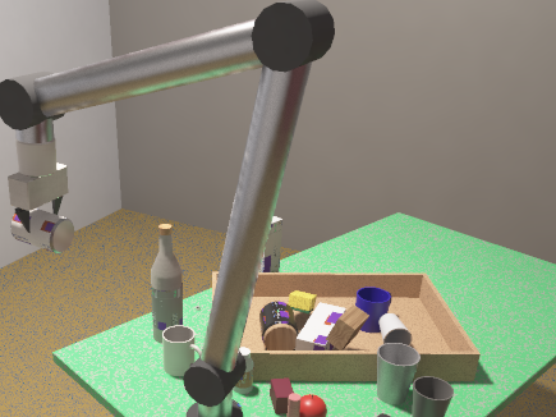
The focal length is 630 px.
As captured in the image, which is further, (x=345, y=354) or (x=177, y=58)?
(x=345, y=354)

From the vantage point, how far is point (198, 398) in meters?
1.164

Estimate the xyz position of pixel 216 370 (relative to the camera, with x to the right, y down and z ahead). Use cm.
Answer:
(-11.3, 30.0, 113.9)

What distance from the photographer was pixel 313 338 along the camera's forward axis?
1453mm

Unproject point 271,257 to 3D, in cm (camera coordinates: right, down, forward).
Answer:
(-1.8, 13.9, 177.7)

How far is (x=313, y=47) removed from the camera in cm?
88.9

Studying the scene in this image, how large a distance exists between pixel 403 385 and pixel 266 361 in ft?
0.976

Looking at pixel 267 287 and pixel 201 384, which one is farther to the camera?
pixel 267 287

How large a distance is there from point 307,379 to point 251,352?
0.488ft

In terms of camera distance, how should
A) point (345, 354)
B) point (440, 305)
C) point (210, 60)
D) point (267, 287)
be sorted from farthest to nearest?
point (267, 287) > point (440, 305) > point (345, 354) > point (210, 60)

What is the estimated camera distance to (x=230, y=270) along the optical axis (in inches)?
41.69

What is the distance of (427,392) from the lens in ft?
4.300

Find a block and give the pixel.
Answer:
(347, 328)

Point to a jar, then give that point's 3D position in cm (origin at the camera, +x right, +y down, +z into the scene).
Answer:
(278,326), at (0.1, 27.7, 146.3)

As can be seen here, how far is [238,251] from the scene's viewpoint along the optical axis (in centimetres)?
104.0

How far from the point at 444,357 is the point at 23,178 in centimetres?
97.4

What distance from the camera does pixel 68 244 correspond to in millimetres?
1248

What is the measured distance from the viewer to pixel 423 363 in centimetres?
142.5

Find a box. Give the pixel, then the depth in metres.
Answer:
(280, 394), 1.289 metres

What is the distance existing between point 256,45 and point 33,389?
2.307 metres
